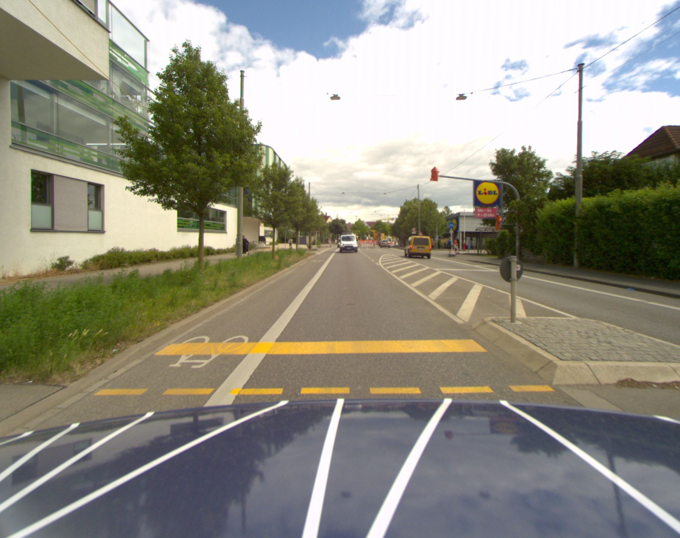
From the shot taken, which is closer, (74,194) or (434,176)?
(74,194)

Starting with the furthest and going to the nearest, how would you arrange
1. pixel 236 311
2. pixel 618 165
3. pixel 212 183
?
1. pixel 618 165
2. pixel 212 183
3. pixel 236 311

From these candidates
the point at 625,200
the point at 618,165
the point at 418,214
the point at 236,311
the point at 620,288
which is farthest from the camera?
the point at 418,214

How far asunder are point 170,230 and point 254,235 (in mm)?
18925

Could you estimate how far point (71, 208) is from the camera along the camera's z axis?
1330 centimetres

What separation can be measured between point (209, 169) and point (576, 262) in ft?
56.5

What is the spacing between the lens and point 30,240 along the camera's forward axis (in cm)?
1167

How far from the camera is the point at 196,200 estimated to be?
361 inches

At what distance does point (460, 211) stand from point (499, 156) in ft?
87.3

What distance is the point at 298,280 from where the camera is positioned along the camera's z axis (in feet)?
42.6

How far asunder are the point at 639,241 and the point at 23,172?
23337mm

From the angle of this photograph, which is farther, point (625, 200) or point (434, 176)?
point (434, 176)

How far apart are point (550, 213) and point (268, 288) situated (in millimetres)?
15751

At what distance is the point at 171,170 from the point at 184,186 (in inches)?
99.6

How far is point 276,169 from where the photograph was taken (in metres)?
20.3

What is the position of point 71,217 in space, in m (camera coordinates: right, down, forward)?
(-11.35, -2.19, 13.36)

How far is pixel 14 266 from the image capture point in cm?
1122

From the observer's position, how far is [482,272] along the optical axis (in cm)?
1495

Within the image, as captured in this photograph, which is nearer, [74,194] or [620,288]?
[620,288]

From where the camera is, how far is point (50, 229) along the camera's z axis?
40.8 feet

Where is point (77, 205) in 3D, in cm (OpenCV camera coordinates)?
(-1133, -278, 1360)

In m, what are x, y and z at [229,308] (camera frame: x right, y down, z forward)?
(-2.67, 0.93, 7.84)

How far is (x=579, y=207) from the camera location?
50.6ft
